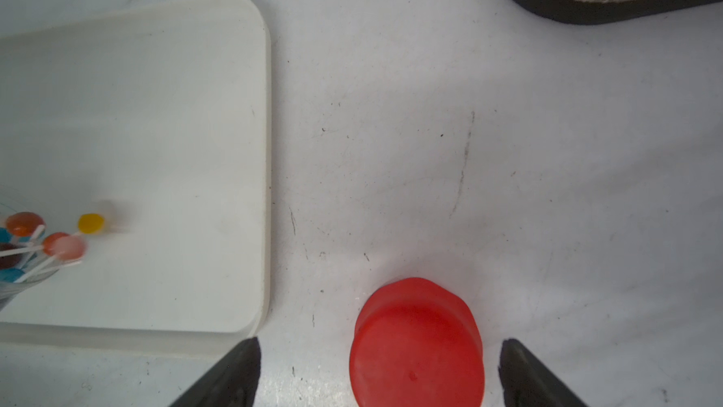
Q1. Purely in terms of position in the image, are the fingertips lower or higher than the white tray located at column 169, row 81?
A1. The fingertips are lower in the image.

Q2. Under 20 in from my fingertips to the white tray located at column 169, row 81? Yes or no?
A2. Yes

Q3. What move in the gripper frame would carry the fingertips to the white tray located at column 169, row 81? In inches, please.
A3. Move the gripper 6.0 in left, 2.8 in up and 5.7 in forward.

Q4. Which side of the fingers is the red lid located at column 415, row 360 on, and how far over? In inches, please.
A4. From here, 0.6 in right.

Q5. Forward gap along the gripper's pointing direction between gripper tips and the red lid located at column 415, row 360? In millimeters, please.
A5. That'd be 20 mm.

